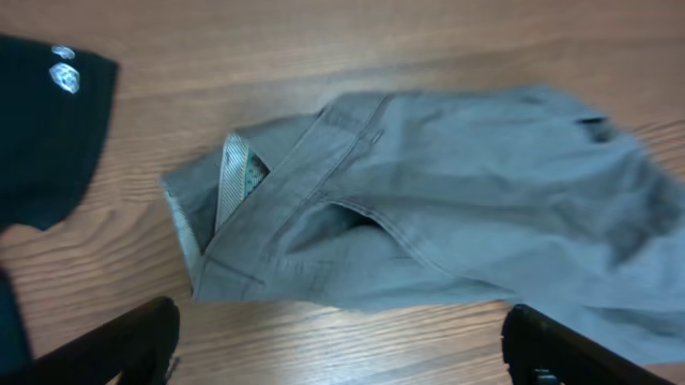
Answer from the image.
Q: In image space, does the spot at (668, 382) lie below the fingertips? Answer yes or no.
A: yes
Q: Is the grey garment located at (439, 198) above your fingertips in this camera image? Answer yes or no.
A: yes
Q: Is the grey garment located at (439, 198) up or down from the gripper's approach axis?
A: down
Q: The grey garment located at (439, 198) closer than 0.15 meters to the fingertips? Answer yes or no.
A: no
